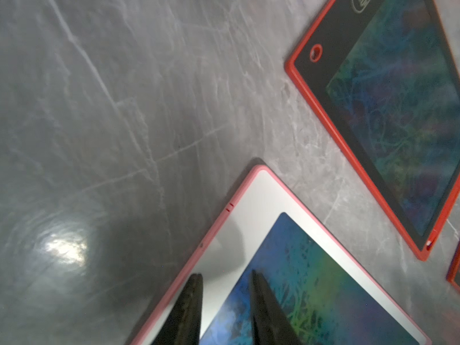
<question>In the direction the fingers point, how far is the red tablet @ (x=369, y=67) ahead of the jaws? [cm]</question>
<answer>9.1 cm.</answer>
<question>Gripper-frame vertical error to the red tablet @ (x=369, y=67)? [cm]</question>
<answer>Up by 8.9 cm.</answer>
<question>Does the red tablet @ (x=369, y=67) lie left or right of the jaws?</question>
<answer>Right.</answer>
